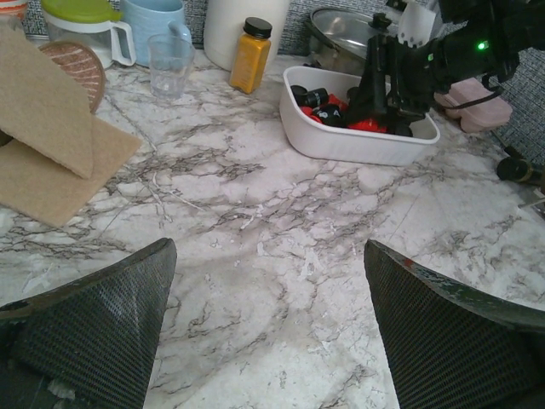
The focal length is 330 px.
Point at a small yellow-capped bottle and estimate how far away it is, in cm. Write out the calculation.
Location: (254, 43)
Edges: (242, 91), (260, 19)
Apparent size = sqrt((260 - 242)^2 + (91 - 19)^2) = 74 px
Actual size ≈ 10.9 cm
Depth = focal length * actual size / apparent size = 330 * 10.9 / 74 = 48.6 cm
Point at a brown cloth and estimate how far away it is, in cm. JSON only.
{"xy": [63, 153], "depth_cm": 31.2}
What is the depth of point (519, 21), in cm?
31.2
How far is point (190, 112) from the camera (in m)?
0.48
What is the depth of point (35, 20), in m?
0.49
